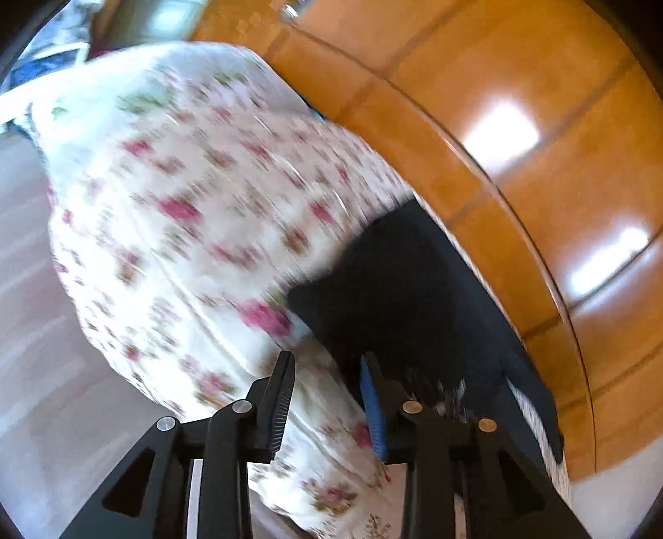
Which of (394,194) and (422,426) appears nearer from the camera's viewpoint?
(422,426)

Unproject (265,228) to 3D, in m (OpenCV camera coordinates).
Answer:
(-0.045, -0.028, 0.170)

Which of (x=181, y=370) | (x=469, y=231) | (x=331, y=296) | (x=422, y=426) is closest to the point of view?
(x=422, y=426)

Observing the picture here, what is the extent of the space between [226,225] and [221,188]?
0.121ft

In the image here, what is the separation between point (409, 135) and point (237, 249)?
0.55 meters

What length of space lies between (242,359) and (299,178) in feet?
0.59

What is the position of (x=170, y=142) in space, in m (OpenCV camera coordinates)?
(-0.132, -0.108, 0.162)

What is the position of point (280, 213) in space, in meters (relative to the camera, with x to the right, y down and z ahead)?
(-0.038, -0.042, 0.187)

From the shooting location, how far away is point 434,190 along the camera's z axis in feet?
1.82

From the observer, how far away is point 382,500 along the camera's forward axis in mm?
108

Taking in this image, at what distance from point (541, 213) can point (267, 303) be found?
0.62 meters

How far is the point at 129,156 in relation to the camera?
13.8cm

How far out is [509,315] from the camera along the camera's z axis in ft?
1.78

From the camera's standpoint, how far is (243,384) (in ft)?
0.37

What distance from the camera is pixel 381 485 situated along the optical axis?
0.371 ft

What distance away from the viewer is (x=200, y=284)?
126 mm

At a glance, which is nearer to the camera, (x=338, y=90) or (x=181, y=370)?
(x=181, y=370)

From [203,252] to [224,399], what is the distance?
8.3 centimetres

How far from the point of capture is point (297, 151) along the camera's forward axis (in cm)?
27.6

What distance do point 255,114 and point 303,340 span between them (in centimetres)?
28.6

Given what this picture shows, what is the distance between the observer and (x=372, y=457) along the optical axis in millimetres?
120

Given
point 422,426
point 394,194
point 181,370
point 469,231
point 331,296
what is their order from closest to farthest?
point 422,426 < point 181,370 < point 331,296 < point 394,194 < point 469,231
